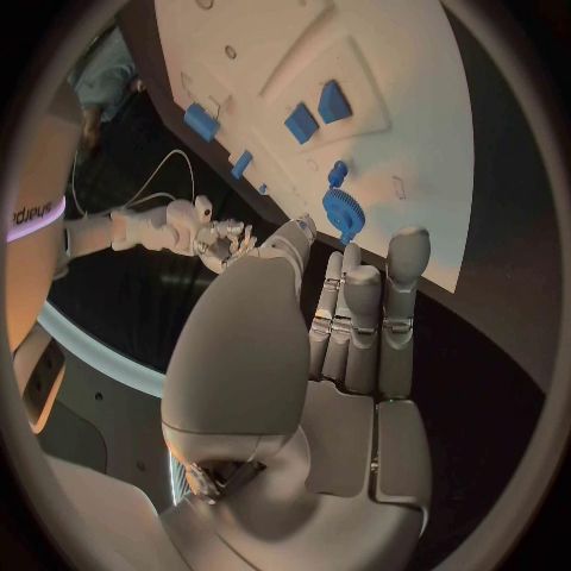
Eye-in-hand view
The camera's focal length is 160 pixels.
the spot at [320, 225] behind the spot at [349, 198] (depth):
143 mm
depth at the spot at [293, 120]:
99 mm
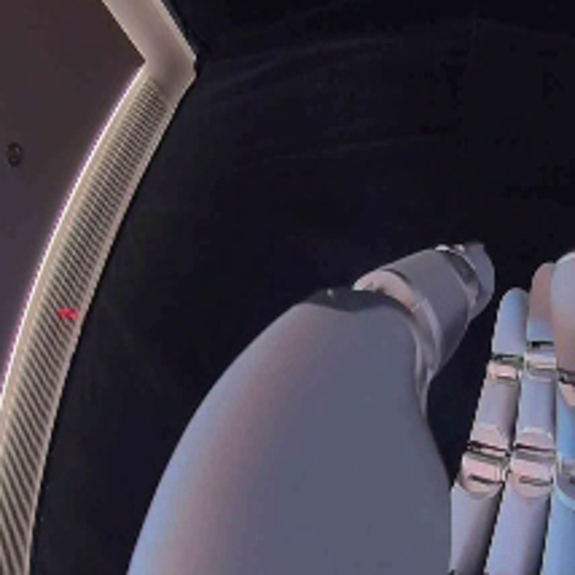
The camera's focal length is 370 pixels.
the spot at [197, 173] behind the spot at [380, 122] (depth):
361 mm
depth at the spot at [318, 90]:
1287 mm
